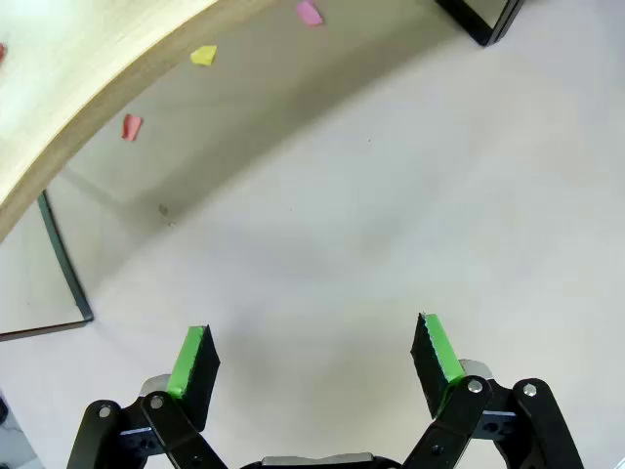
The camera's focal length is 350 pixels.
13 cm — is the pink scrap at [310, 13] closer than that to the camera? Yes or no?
No.

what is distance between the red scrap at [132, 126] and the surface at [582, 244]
Best guess: 37.2 cm.

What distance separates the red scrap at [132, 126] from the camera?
It's about 25.9 cm away.

